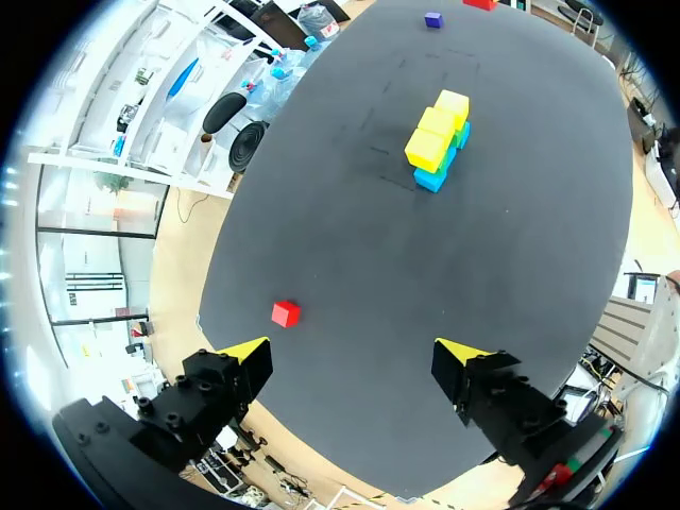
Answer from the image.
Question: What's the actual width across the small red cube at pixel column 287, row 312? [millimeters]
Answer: 40 mm

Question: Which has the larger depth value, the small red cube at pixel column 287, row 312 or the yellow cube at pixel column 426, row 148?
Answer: the small red cube

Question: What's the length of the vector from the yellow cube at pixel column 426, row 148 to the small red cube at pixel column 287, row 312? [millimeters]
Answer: 281 mm

